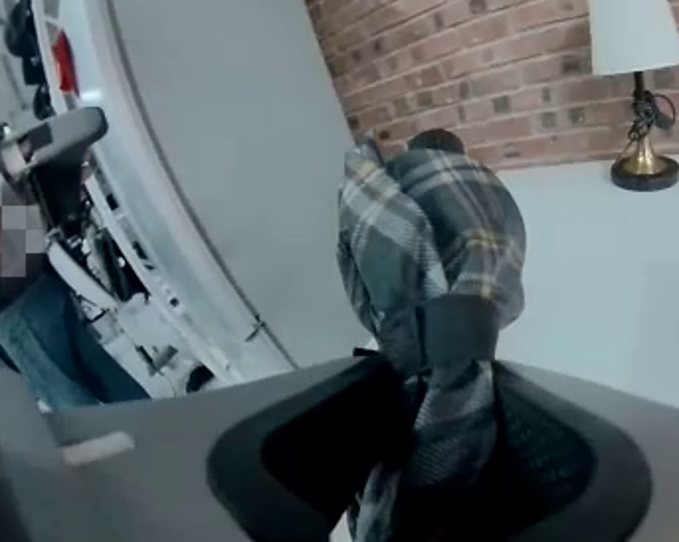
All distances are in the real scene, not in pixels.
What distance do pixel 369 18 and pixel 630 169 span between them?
2.328ft

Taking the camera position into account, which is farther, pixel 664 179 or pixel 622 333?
pixel 664 179

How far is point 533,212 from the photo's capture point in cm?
44.7

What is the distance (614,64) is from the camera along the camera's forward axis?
0.242 meters

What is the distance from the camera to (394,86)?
2.256 ft

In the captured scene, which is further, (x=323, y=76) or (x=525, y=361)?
(x=323, y=76)

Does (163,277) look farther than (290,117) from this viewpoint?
Yes

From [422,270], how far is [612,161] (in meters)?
0.666

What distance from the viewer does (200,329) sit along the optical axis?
1037 mm

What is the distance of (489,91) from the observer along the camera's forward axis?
0.537 meters

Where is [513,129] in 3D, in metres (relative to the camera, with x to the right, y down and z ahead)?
(0.384, -0.319, 0.554)

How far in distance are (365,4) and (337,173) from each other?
17.70 inches

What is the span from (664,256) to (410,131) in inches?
26.23

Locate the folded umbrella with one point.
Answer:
(424, 236)

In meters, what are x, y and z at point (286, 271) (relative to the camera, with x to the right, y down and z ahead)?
(-0.119, 0.003, 0.704)

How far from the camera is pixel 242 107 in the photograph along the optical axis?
1.933 feet

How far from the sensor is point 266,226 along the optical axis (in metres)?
0.663

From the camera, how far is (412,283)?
0.097 m
